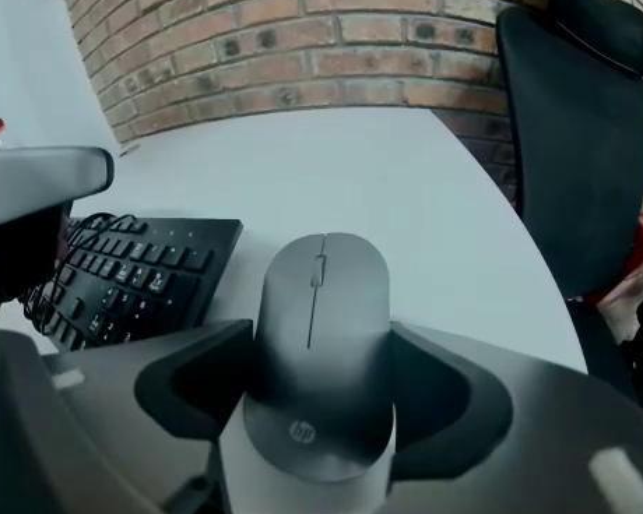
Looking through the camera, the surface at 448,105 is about 13 inches away.
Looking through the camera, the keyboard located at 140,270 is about 5 inches away.
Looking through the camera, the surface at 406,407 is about 3 inches away.
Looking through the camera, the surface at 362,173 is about 8 inches away.
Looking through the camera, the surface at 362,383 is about 3 inches away.
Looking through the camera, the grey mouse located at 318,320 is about 3 inches away.
